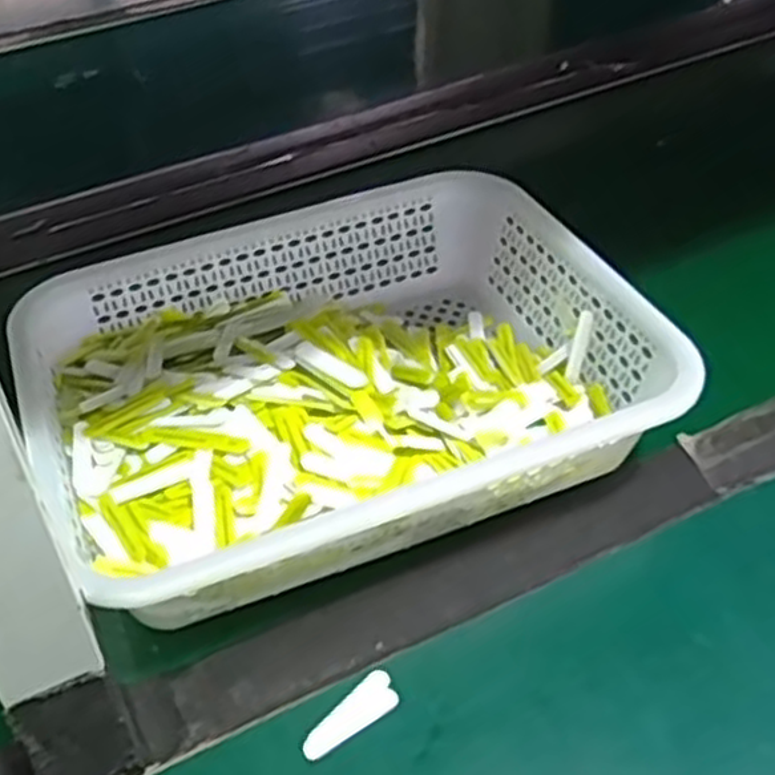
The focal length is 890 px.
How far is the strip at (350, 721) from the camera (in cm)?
42.5
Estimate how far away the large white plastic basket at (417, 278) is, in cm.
55.3
